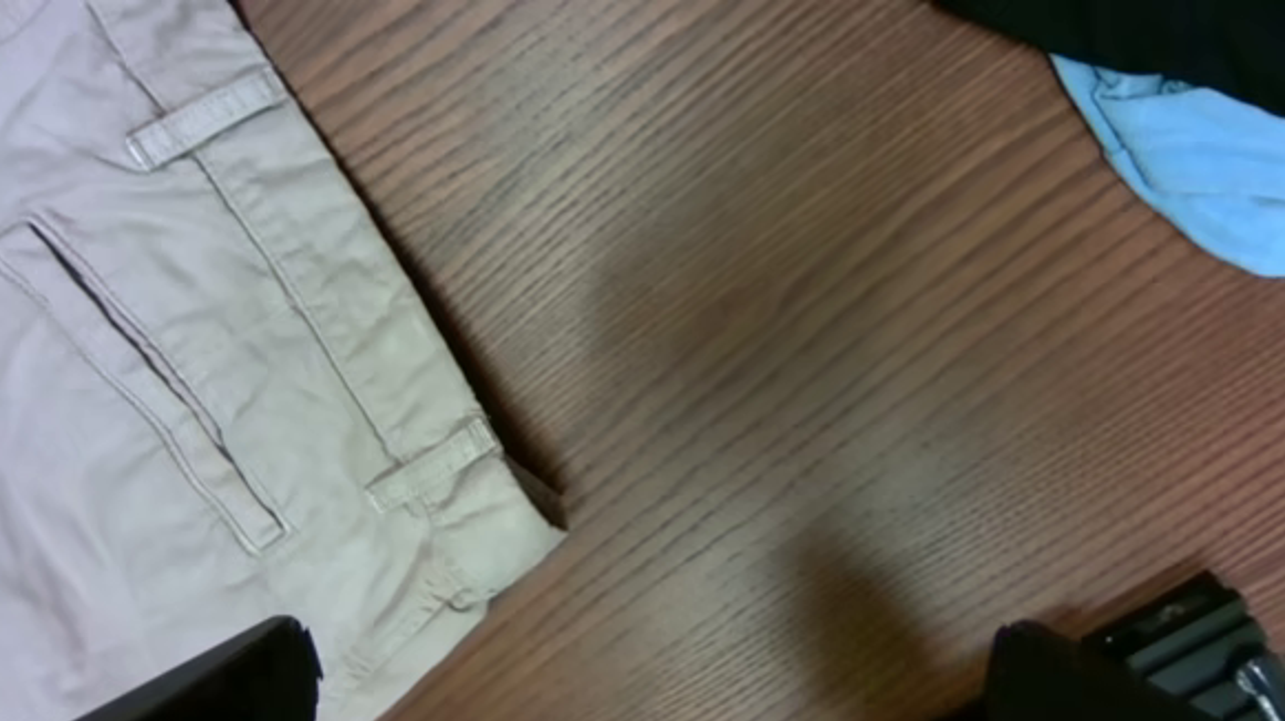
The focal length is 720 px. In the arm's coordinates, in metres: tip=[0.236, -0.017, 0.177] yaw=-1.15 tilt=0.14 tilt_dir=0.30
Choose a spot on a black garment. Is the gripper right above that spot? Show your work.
Black garment: pixel (1272, 51)
Where the gripper would land: (645, 343)
Gap right in the image ≈ 0.199 m
Gap up in the image ≈ 0.100 m
Image right, in the arm's axes = (cos(yaw), sin(yaw)) = (cos(-1.15), sin(-1.15)) = (0.408, -0.913)
Image up, in the arm's axes = (-sin(yaw), cos(yaw)) = (0.913, 0.408)
Move = gap right × image right + gap up × image up = 0.199 × (0.408, -0.913) + 0.100 × (0.913, 0.408) = (0.172, -0.141) m
Goal = tip + move = (0.236, -0.017) + (0.172, -0.141) = (0.408, -0.158) m
Length of the move = √(0.172² + (-0.141)²) = 0.222 m
Lined up (within 0.02 m)? 0.222 ≥ 0.02, so no
